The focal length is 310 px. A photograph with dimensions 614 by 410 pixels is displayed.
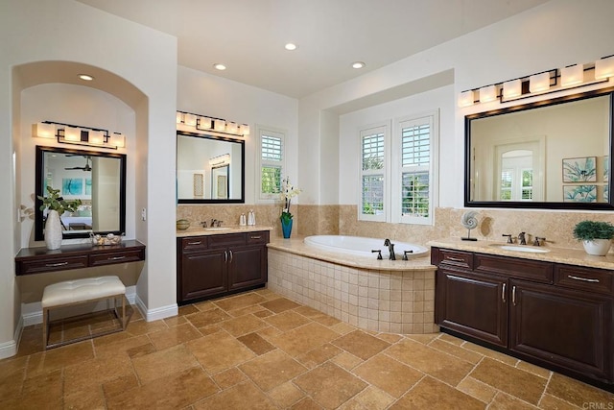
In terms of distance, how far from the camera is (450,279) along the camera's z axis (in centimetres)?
293

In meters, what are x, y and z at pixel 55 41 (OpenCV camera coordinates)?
(-2.23, -1.44, 2.71)

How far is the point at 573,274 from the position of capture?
2.27 meters

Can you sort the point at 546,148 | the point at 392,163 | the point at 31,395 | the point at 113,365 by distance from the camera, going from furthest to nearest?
1. the point at 392,163
2. the point at 546,148
3. the point at 113,365
4. the point at 31,395

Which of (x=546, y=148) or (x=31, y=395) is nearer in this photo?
(x=31, y=395)

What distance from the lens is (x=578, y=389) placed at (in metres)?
2.17

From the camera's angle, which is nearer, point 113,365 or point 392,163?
point 113,365

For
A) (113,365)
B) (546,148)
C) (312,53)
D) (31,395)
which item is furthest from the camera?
(312,53)

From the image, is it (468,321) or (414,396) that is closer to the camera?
(414,396)

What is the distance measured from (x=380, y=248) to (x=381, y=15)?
286 cm

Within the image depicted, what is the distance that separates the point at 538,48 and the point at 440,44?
0.99 m

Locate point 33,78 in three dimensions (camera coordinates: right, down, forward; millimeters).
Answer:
(-2662, -1231, 2977)

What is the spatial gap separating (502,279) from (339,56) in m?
3.06

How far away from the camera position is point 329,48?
3645 millimetres

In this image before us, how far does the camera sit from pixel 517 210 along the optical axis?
3035 millimetres

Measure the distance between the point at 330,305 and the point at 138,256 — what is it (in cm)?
216

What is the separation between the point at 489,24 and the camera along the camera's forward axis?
3.12 m

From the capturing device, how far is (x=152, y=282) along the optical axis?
130 inches

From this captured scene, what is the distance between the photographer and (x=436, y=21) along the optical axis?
3072 mm

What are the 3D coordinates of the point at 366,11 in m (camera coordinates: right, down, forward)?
(0.56, -1.84, 2.91)

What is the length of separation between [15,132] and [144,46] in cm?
143

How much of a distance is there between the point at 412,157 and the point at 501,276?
228 centimetres

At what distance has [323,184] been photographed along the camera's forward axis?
206 inches
